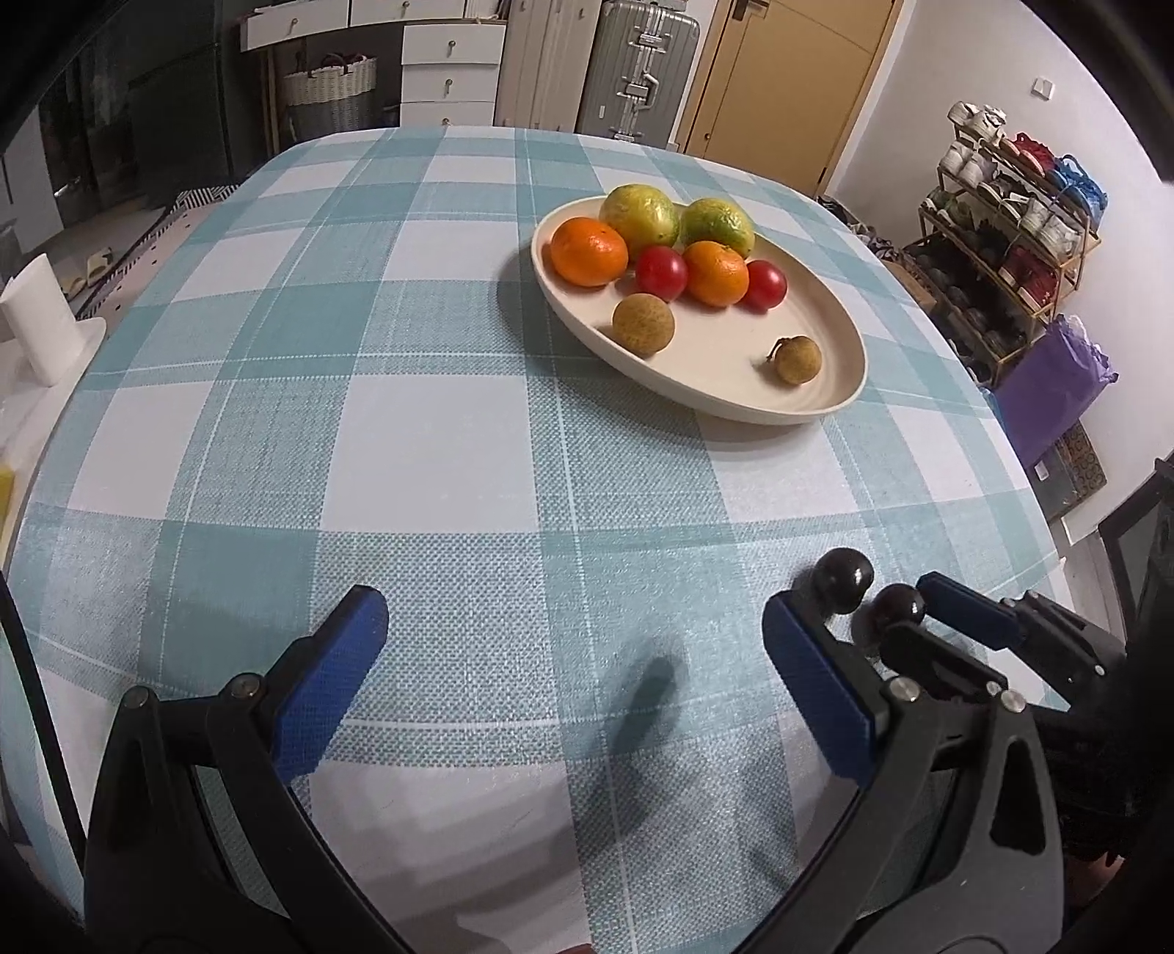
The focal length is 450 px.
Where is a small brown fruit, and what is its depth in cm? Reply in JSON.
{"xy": [642, 323], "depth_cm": 18.6}
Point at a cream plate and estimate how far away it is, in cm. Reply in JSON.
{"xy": [715, 369], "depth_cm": 20.9}
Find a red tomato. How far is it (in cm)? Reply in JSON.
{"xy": [662, 273], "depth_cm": 21.3}
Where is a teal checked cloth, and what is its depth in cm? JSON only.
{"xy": [344, 389], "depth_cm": 16.6}
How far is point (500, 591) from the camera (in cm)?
13.4
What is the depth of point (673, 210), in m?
0.22
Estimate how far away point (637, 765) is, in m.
0.11
